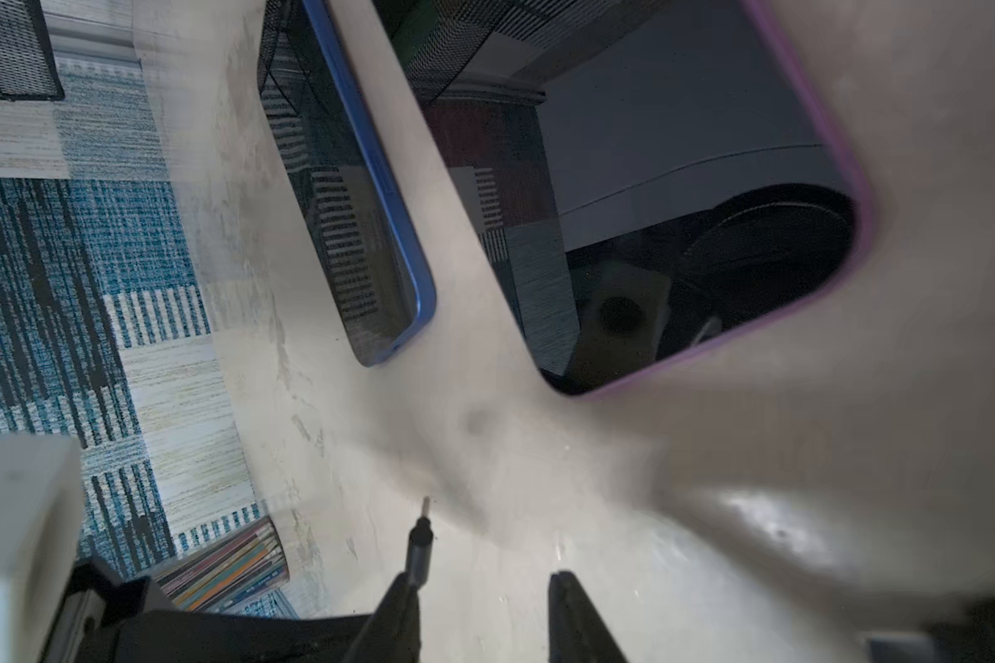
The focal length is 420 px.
**What is the current distance between the fingertips and the blue-edged phone at pixel (330, 149)?**
About 17.0 cm

